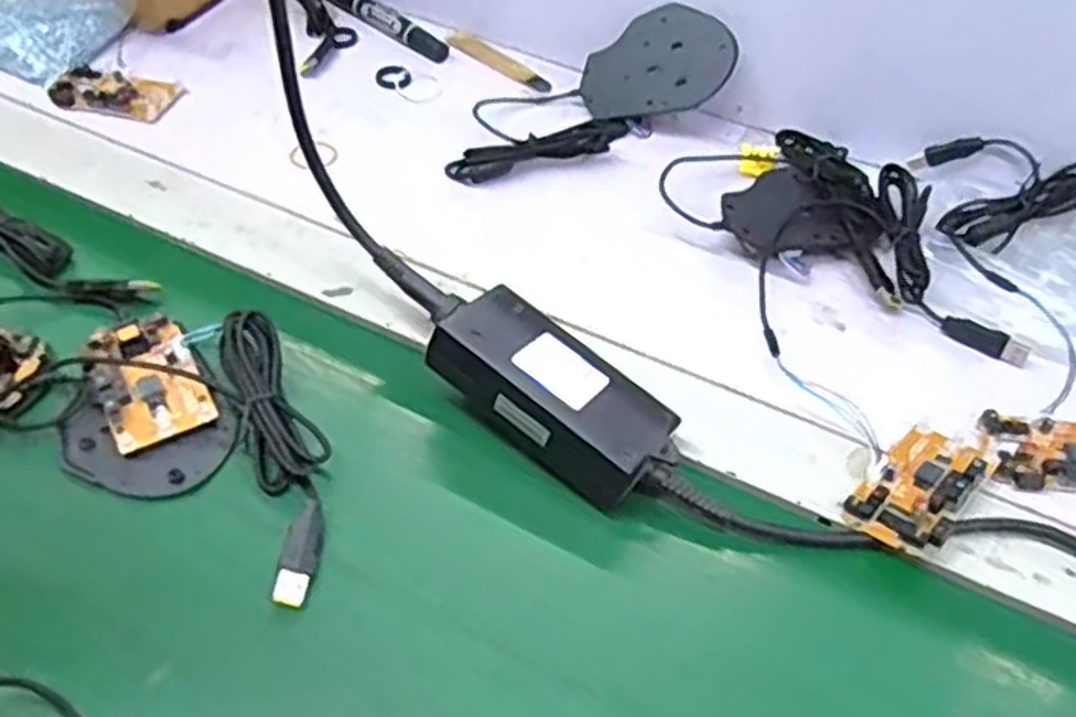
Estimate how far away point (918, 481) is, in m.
0.423
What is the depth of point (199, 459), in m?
0.425
